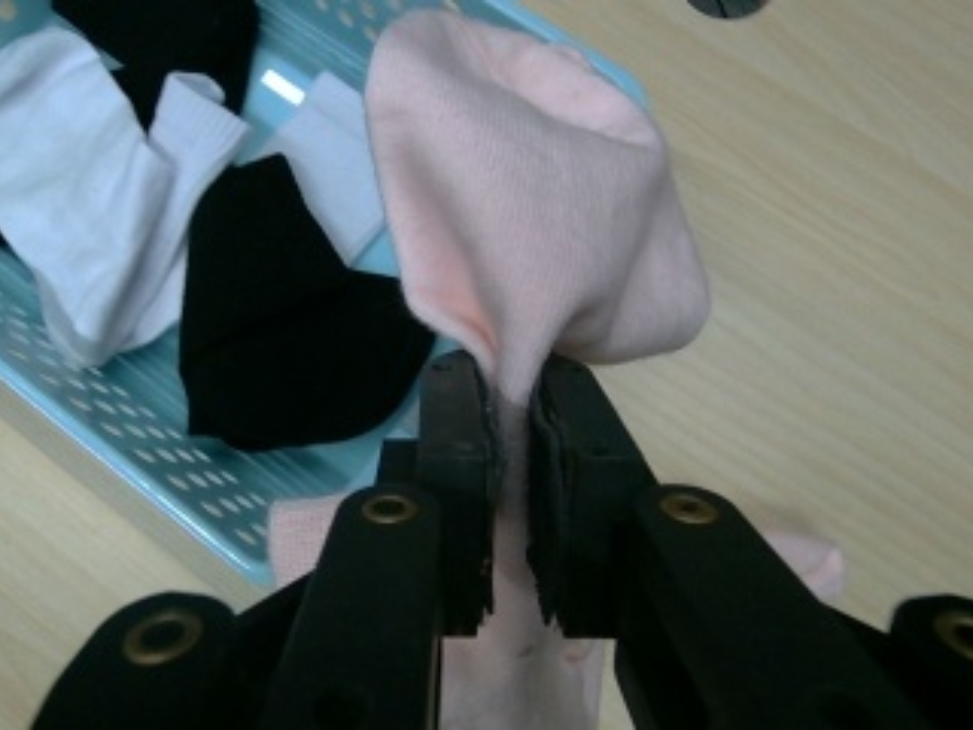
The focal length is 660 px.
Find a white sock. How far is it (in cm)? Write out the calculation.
Pixel: (86, 190)
Endpoints: (5, 232), (227, 112)
Span in pixels = √((227 - 5)² + (232 - 112)²) = 252 px
Real span ≈ 11.3 cm
Distance from the camera = focal length × real span / span in pixels = 660 × 11.3 / 252 = 29.6 cm
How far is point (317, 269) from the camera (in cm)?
28.3
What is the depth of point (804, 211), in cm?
30.8
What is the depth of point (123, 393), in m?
0.275
